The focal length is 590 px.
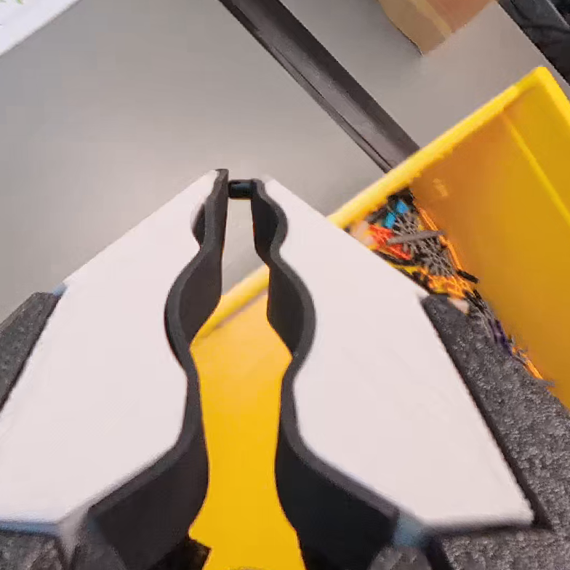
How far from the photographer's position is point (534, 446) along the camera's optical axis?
0.249 feet

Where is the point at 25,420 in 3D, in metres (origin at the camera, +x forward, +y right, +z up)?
(0.074, -0.034, -0.017)

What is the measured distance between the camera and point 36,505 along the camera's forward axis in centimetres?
6.5

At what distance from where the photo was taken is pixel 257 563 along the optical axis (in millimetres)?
267

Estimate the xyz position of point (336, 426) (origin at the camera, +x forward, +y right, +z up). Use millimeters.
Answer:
(77, 6, -17)

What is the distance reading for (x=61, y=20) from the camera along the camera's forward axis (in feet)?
0.866

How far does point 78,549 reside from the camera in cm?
6.2

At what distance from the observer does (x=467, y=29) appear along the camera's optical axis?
39.3 cm

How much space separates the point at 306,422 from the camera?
0.077 meters

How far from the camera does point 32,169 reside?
24.9 centimetres

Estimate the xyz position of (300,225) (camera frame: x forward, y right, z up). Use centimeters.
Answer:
(11.4, 0.2, 1.3)

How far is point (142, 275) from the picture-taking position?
10.0cm
